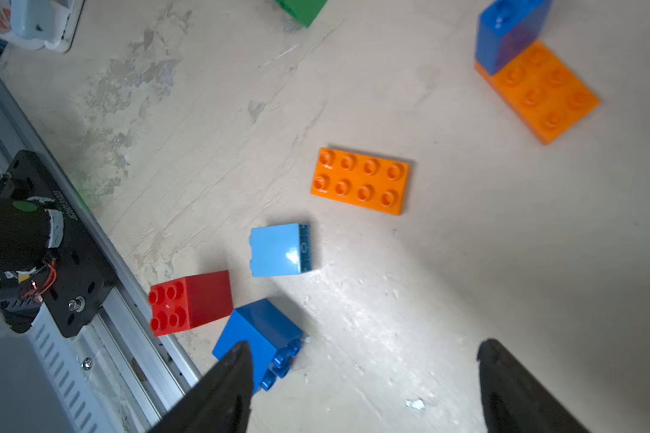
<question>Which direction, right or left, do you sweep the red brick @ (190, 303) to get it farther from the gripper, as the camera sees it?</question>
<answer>left</answer>
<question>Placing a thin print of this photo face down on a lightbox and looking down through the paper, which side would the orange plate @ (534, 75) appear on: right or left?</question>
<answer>left</answer>
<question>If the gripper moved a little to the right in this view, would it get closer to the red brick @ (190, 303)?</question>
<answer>no</answer>
